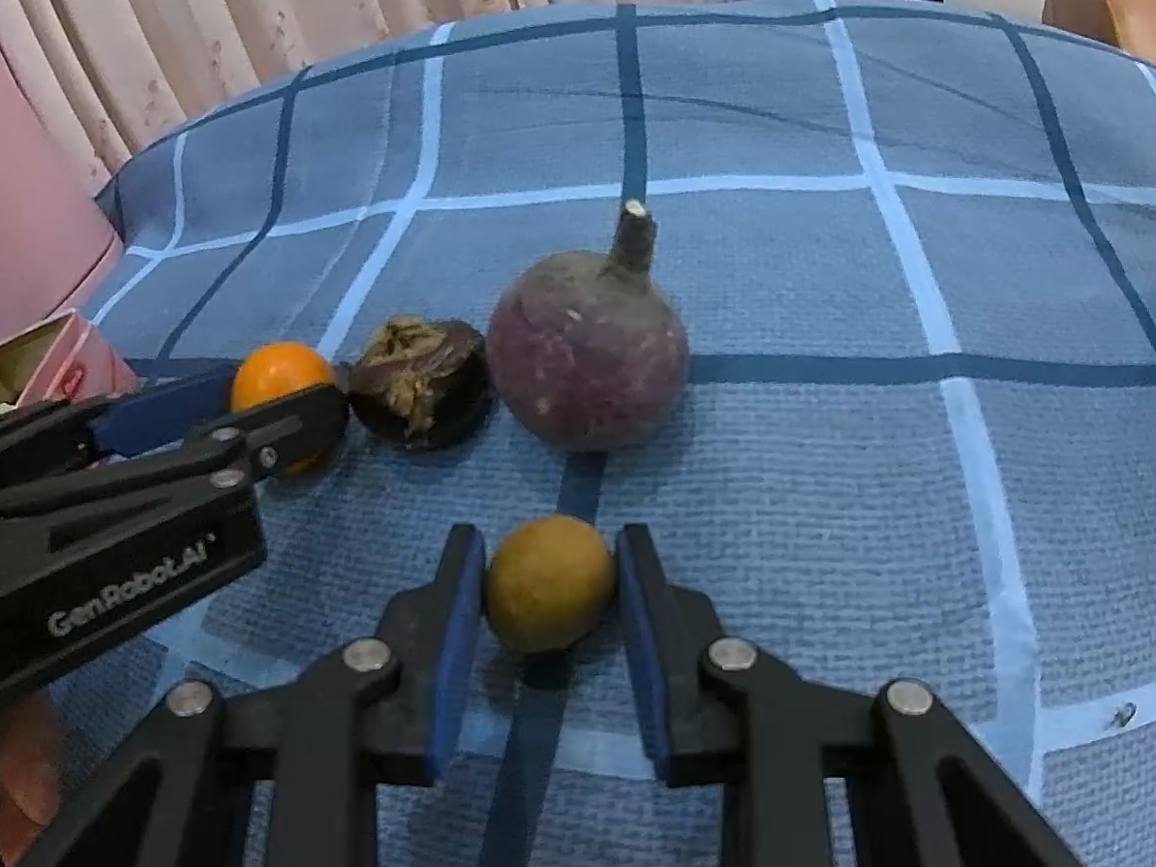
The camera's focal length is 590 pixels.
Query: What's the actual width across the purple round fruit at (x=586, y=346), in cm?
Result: 4.5 cm.
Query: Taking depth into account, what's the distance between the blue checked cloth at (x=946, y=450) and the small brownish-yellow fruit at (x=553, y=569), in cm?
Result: 10.5 cm.
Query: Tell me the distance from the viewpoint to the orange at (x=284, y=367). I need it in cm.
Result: 16.5 cm.
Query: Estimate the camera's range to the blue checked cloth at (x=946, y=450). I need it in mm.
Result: 126 mm.
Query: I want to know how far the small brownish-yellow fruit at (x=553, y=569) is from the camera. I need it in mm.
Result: 108 mm.
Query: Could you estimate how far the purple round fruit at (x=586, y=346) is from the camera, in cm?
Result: 12.7 cm.
